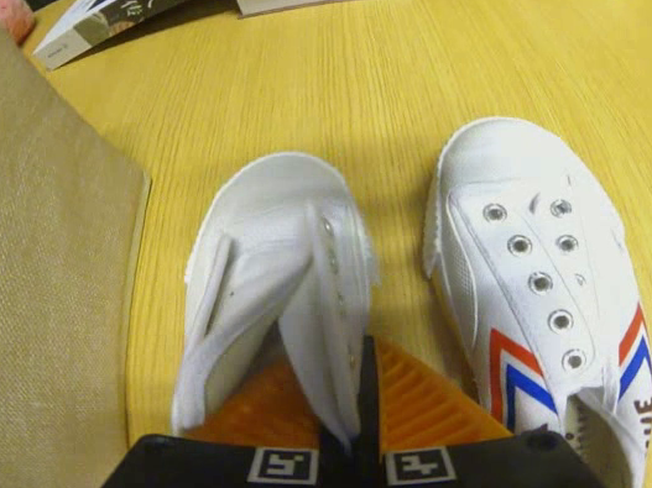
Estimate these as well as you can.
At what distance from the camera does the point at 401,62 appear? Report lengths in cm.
25.3 centimetres
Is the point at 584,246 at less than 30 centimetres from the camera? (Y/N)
Y
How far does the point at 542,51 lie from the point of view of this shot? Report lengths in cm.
23.4 centimetres
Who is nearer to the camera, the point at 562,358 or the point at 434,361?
the point at 562,358
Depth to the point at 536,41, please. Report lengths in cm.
23.8 centimetres
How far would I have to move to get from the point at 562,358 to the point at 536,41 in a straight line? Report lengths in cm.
26.0 centimetres
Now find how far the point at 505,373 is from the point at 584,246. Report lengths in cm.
6.7 centimetres
